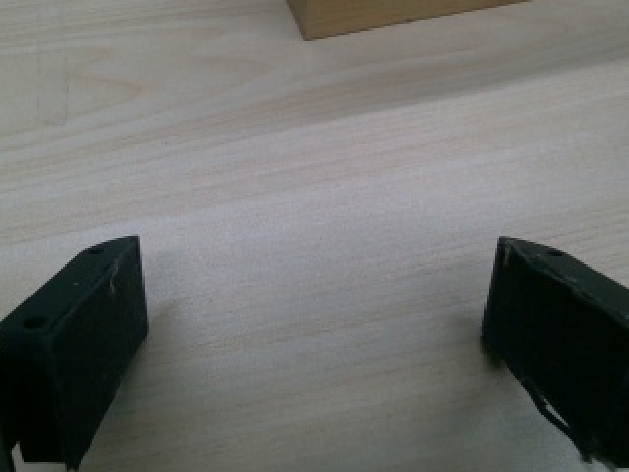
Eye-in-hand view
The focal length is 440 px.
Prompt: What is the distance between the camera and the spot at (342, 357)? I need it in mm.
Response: Roughly 99 millimetres from the viewpoint.

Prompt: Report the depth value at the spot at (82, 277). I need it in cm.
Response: Its depth is about 6.9 centimetres.

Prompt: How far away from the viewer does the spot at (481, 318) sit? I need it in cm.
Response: That's 10.6 centimetres.

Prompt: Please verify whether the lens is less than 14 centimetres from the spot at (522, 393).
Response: Yep

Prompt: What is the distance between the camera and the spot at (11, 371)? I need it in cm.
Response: About 5.7 centimetres from the camera.

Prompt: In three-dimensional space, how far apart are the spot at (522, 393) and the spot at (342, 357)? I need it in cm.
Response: About 3.9 centimetres, straight-line.

